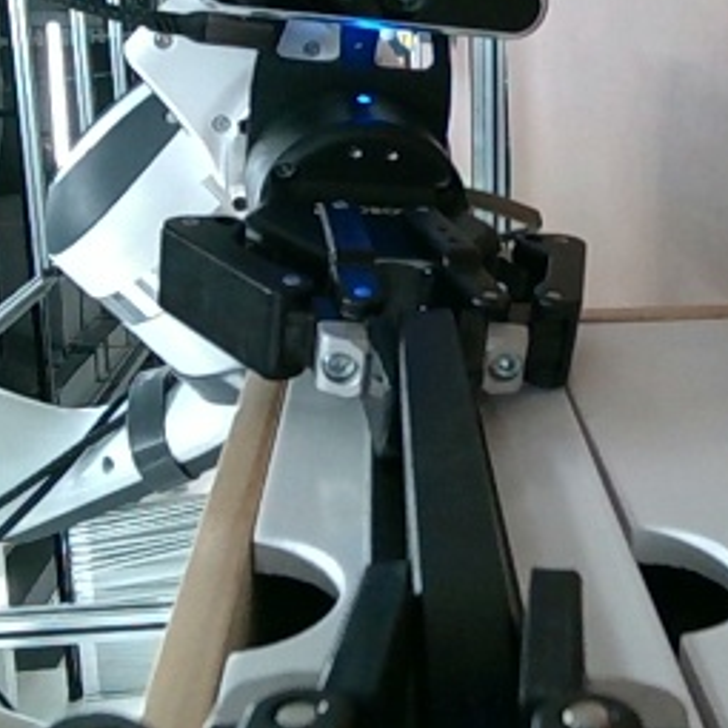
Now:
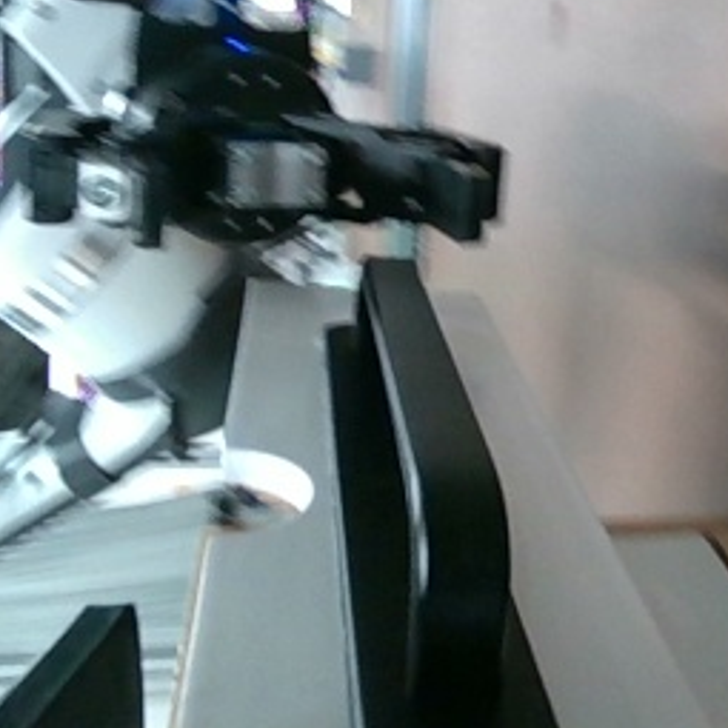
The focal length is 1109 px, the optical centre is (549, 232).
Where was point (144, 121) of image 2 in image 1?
moved
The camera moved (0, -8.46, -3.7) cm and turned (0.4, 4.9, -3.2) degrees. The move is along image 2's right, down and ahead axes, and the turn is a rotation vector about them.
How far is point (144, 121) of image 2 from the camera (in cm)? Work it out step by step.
In image 1: it moved, so can't triangulate
Depth by eye ≈ 38.5 cm
